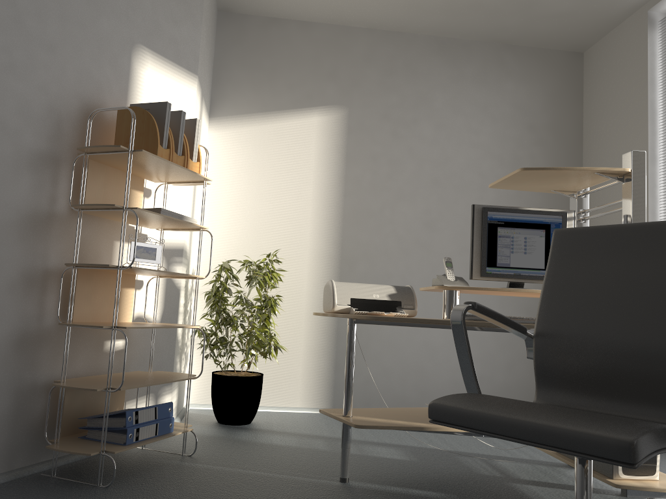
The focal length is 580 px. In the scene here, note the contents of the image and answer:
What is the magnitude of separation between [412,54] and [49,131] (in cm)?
300

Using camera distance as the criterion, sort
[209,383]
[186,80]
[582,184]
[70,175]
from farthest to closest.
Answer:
[209,383], [186,80], [582,184], [70,175]

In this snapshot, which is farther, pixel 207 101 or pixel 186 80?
pixel 207 101

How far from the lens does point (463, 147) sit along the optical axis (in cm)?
458

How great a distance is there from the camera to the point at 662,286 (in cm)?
154

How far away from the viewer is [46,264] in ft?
8.17

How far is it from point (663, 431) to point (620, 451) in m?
0.15

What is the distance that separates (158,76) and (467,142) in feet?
8.10

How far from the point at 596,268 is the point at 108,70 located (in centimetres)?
238

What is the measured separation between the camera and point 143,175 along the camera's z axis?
9.51 ft

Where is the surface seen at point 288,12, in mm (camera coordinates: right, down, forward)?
(-340, -1810, 4403)

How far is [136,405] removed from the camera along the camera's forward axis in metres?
2.96

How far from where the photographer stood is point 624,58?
13.9ft

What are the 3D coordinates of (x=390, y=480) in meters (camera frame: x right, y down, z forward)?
(0.26, 1.04, 2.59)

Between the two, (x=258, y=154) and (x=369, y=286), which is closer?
(x=369, y=286)

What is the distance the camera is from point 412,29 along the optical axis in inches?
180

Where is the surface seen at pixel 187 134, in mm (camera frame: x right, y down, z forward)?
(-738, -586, 2928)

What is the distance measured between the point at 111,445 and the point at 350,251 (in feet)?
7.81

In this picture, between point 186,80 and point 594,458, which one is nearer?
point 594,458

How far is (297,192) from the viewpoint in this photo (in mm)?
4373

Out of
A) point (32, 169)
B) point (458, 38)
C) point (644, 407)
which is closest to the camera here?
point (644, 407)

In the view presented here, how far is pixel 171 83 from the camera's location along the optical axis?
331 centimetres

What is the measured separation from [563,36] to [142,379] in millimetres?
3999
